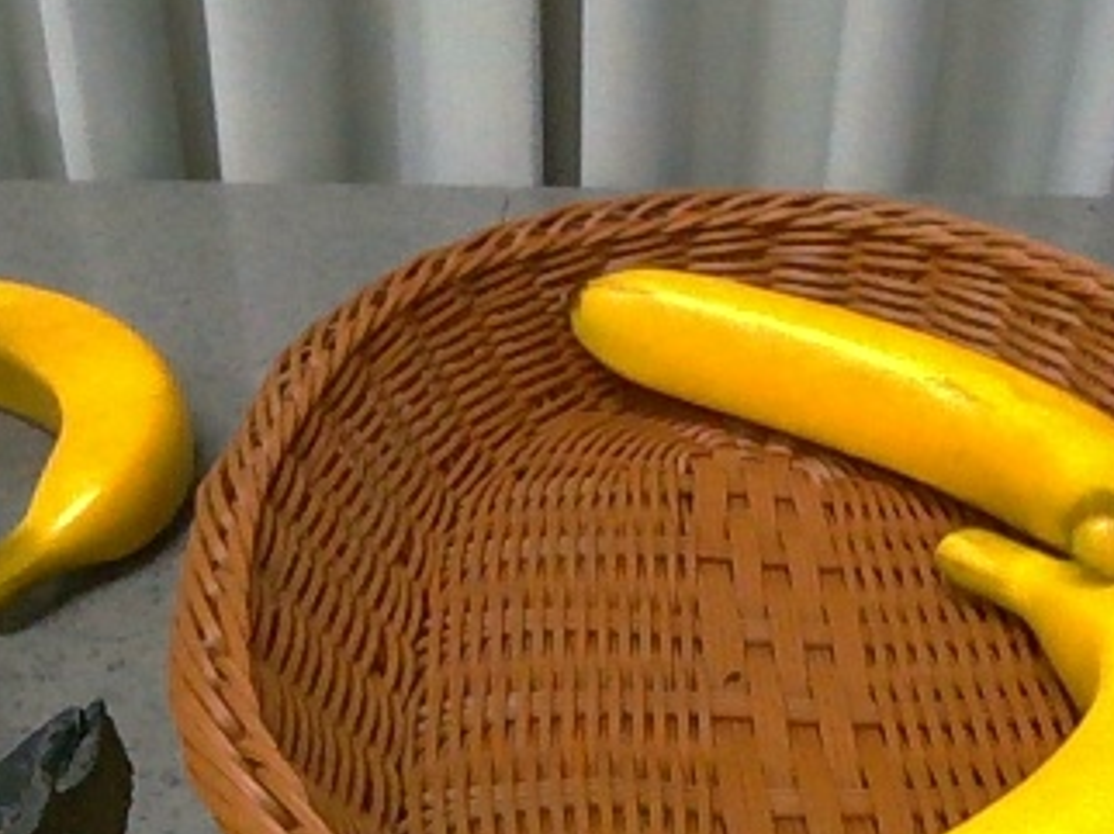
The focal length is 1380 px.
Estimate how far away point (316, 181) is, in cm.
66.2
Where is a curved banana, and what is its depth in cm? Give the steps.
Pixel: (894, 396)
Opposite edges: (851, 455), (904, 327)
Size in pixels = √((904 − 851)² + (455 − 327)²) = 139 px
Physical size ≈ 3.8 cm
Depth = focal length × physical size / size in pixels = 1380 × 3.8 / 139 = 37.7 cm
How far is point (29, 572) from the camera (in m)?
0.355
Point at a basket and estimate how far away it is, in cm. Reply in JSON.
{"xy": [572, 673], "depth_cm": 32.5}
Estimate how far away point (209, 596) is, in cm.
26.0
